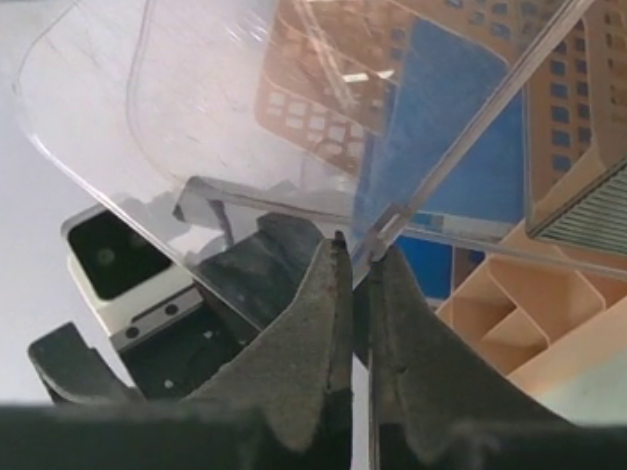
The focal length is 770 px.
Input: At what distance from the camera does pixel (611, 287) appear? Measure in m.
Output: Approximately 0.467 metres
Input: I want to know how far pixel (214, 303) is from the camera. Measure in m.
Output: Approximately 0.362 metres
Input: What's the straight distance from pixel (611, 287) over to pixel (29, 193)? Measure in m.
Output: Approximately 0.735 metres
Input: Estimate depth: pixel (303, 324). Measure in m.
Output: Approximately 0.100 metres
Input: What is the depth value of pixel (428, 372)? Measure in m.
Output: Approximately 0.084 metres
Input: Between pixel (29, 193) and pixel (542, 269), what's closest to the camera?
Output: Pixel (542, 269)
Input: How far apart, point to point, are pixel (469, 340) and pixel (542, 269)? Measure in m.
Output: Approximately 0.097 metres
